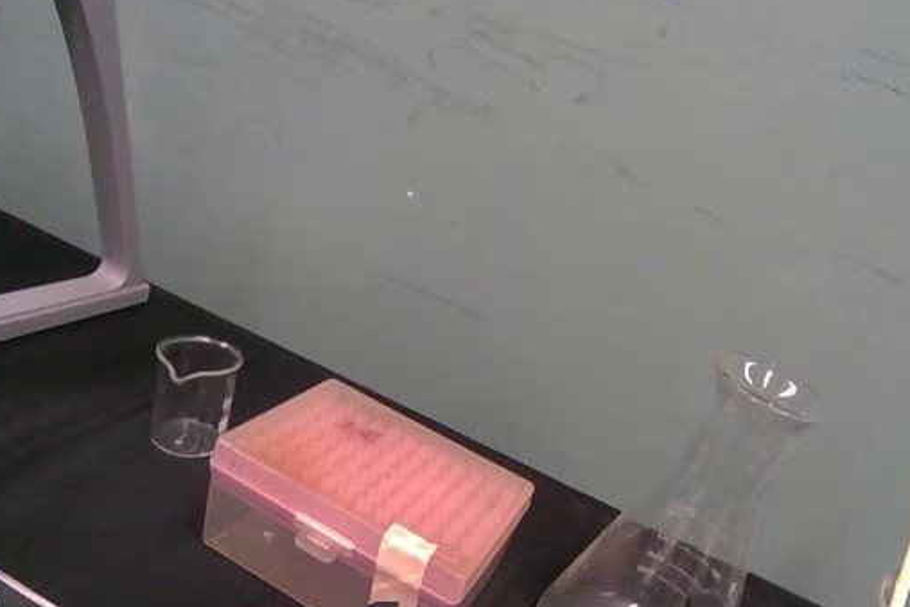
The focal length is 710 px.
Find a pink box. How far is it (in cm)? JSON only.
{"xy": [370, 500], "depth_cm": 28.4}
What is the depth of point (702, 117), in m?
0.578
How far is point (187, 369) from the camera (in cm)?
34.7
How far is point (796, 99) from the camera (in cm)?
55.2
